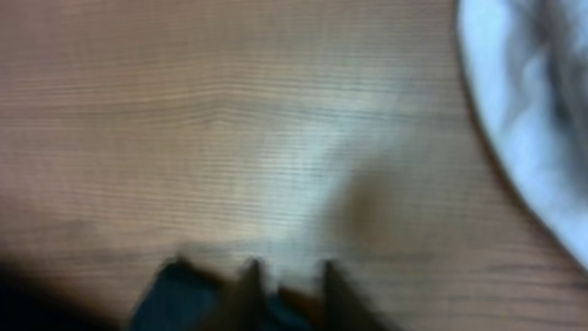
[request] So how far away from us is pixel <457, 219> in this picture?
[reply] It's 18.6 cm away.
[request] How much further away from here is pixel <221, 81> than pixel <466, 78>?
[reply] Just about 3.4 cm.
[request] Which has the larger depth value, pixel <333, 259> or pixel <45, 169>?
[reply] It would be pixel <45, 169>.
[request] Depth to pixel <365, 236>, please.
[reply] It's roughly 19.8 cm from the lens.
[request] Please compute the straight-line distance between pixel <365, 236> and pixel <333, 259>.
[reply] Roughly 2.7 cm in a straight line.
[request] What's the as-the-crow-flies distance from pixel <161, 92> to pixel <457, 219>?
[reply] That's roughly 22.7 cm.
